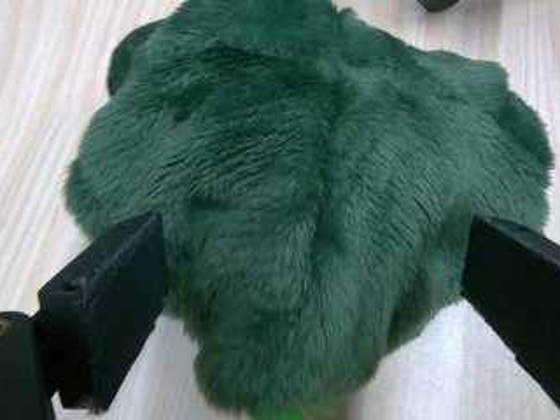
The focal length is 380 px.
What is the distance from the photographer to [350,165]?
11.0 cm

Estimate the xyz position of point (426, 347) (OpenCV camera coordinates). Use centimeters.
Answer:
(5.7, 5.4, 14.8)

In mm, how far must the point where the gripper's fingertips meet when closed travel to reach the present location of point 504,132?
71

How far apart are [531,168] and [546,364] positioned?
6.3 cm

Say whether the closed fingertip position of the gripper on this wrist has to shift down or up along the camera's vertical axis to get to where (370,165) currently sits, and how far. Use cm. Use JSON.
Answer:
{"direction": "up", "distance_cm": 2.1}

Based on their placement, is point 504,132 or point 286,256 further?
point 504,132

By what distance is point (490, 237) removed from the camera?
0.281 ft

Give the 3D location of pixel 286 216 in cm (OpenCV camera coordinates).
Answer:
(0.2, 0.2, 10.4)

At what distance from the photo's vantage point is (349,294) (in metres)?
0.102

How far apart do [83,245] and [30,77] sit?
0.101 metres

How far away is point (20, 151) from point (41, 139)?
0.037 feet

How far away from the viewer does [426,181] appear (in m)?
0.111

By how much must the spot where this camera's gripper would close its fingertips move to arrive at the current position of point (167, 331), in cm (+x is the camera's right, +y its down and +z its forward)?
(-5.6, 4.2, 4.2)

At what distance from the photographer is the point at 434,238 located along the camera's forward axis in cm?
10.0

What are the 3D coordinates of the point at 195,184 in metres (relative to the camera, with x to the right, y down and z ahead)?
(-0.025, -0.007, 0.110)

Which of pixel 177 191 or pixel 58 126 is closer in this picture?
pixel 177 191

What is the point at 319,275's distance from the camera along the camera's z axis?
4.00 inches

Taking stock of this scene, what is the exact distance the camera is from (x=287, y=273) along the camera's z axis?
0.100 m

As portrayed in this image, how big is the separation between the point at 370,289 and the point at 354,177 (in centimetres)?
3.2

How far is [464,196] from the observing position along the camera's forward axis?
0.344 feet

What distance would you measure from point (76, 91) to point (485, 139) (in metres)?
0.189

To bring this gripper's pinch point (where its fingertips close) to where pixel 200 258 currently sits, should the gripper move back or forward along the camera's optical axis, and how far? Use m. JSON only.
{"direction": "back", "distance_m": 0.020}

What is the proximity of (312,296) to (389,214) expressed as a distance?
3.2 centimetres

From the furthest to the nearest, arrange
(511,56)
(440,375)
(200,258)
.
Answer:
(511,56), (440,375), (200,258)

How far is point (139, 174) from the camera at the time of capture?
0.104 meters

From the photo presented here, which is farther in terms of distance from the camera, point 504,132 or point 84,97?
point 84,97

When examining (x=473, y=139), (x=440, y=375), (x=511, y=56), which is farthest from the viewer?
(x=511, y=56)
